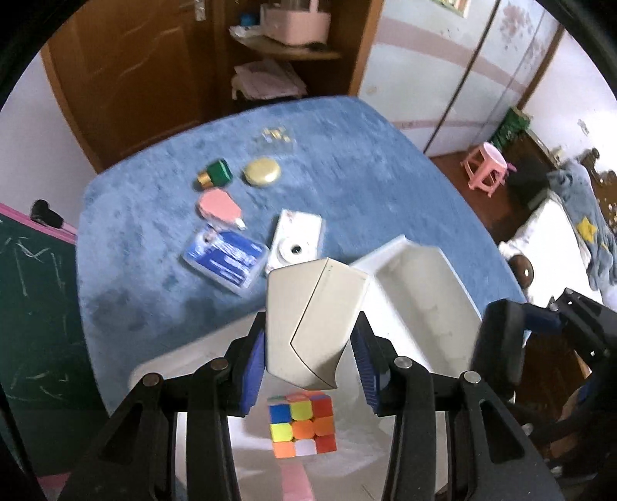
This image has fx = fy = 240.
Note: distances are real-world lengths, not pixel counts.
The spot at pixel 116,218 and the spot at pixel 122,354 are 0.210 meters apart.
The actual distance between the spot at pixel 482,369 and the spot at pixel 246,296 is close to 0.237 meters.
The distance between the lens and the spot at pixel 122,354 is 0.207 meters.
